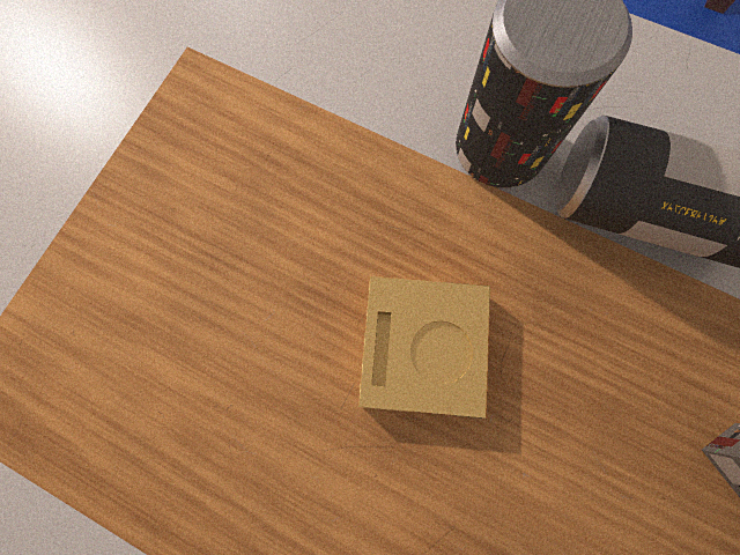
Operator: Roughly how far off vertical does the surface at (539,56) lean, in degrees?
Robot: 90 degrees.
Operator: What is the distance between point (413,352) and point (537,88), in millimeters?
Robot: 160 millimeters.
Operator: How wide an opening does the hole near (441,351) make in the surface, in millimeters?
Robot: 38 millimeters.
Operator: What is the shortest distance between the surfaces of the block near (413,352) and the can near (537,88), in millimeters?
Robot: 75 millimeters.
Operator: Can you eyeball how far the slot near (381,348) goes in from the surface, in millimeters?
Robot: 11 millimeters.
